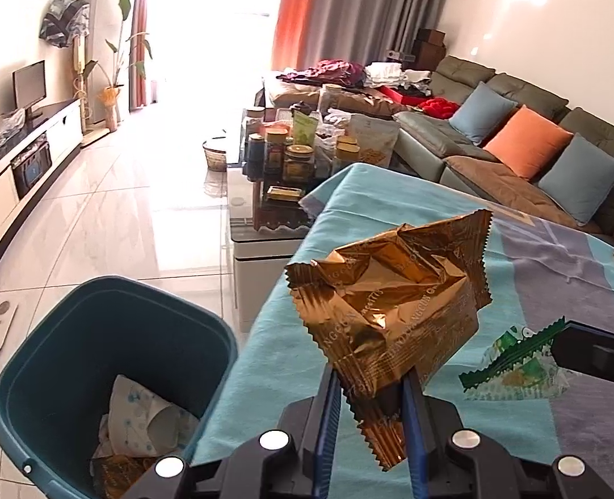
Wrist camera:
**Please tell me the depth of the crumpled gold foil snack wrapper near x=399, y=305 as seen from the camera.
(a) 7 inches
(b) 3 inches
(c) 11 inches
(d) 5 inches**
(d)

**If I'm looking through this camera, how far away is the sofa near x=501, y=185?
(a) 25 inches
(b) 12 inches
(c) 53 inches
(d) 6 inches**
(c)

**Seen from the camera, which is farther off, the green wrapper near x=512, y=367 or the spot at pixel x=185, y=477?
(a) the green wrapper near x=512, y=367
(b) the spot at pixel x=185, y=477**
(a)

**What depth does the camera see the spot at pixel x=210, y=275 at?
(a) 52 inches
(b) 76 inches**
(a)

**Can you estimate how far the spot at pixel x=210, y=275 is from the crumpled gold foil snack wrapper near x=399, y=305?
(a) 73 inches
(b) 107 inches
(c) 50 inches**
(c)

